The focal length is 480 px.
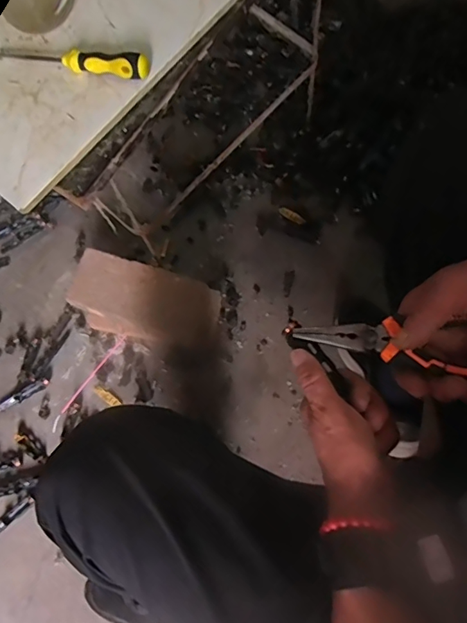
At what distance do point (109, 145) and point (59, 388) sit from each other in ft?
1.636

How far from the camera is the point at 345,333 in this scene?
1.209ft

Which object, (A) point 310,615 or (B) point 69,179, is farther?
(B) point 69,179

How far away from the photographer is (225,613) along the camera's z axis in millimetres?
302

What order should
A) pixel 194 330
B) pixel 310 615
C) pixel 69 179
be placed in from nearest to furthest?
pixel 310 615 < pixel 69 179 < pixel 194 330

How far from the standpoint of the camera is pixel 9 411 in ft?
2.620

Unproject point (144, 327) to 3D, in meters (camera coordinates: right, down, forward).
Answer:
(-0.140, 0.026, 0.751)

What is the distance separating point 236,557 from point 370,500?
9.8 cm

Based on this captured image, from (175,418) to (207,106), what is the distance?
69.3cm

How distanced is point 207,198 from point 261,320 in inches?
10.03

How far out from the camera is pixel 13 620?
2.302 ft

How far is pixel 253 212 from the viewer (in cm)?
87.0

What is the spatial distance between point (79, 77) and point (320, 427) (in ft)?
1.252

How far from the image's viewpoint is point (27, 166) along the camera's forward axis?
0.430 meters

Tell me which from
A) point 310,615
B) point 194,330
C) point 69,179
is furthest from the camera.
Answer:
point 194,330

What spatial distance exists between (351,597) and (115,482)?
0.173 metres

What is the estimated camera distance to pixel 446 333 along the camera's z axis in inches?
14.07

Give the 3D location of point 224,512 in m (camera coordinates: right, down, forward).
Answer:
(-0.006, 0.143, 0.335)

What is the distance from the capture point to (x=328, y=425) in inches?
13.22

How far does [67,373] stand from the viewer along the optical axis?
2.682 ft

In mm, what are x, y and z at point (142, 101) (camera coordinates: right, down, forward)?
(-86, -199, 454)

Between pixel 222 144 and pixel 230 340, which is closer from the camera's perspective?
pixel 230 340
